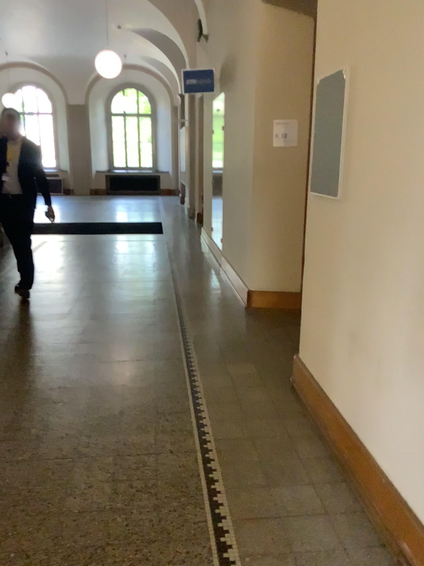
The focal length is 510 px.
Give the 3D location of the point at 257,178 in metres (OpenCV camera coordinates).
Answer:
(0.41, -0.93, 4.56)

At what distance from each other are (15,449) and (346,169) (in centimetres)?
211

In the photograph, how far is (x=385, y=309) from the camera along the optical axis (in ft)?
6.52

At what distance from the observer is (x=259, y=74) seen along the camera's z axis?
435 cm

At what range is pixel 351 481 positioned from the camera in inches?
90.3

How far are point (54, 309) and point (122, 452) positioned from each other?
2.56m

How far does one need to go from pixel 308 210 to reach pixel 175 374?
1.39 metres

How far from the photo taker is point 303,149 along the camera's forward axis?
453 centimetres

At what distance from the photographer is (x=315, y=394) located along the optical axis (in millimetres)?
2837

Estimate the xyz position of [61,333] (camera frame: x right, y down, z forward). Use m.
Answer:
(-1.24, 0.42, 4.19)

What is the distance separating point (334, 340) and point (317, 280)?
17.4 inches

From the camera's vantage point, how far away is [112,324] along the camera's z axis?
4448 millimetres

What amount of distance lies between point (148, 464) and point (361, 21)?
219 centimetres

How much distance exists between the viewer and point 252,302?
4.89m

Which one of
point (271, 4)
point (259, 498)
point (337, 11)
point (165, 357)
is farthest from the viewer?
point (271, 4)

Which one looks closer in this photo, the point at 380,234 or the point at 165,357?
the point at 380,234

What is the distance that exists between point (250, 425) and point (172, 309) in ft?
7.23

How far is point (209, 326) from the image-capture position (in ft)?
14.5

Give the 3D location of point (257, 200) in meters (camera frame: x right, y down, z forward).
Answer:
(0.41, -0.74, 4.61)

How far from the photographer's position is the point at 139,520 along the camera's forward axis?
6.81 feet

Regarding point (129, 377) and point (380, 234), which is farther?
point (129, 377)

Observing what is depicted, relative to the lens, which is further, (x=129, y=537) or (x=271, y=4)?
(x=271, y=4)

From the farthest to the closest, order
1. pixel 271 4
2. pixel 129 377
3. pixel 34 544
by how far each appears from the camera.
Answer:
pixel 271 4, pixel 129 377, pixel 34 544
